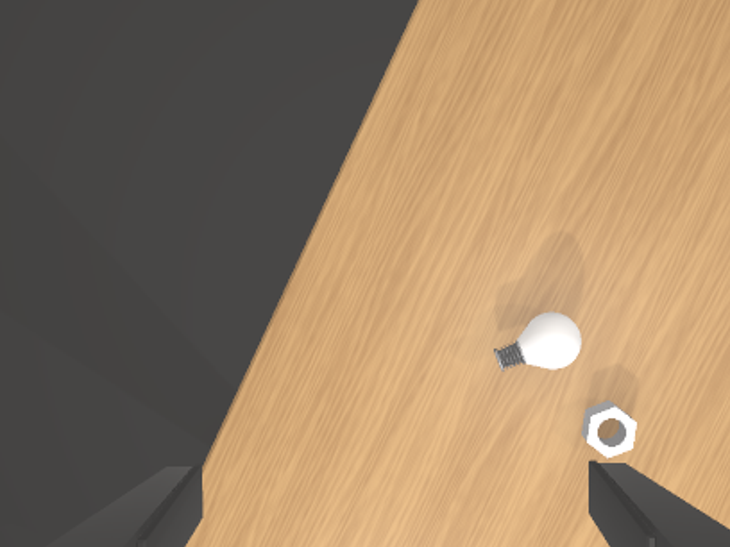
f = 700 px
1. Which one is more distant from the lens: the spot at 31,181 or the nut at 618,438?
The spot at 31,181
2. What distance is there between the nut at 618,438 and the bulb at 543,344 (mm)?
79 millimeters
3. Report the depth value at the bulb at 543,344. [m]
0.374 meters
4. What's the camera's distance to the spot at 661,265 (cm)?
39.4 centimeters
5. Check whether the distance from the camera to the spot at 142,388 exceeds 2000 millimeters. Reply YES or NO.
NO
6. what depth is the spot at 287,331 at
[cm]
41.3 centimeters
